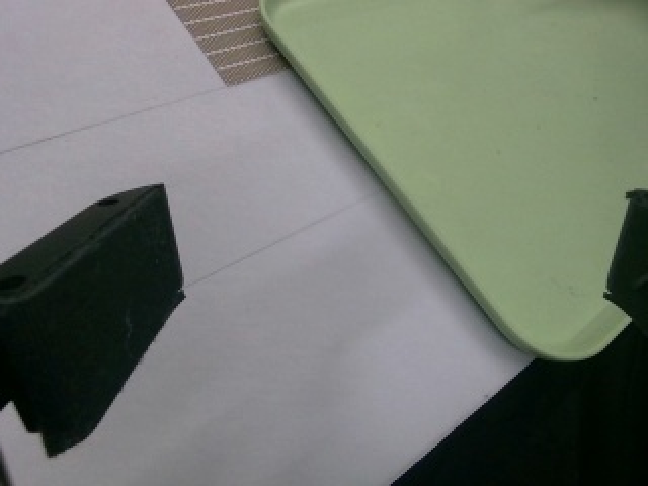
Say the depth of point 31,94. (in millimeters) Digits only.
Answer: 214
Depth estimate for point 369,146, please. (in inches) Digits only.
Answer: 8.7
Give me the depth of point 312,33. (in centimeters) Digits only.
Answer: 26.2
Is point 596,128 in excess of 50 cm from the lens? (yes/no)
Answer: no
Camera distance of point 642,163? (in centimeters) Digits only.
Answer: 25.9
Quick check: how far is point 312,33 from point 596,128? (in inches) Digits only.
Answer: 7.4
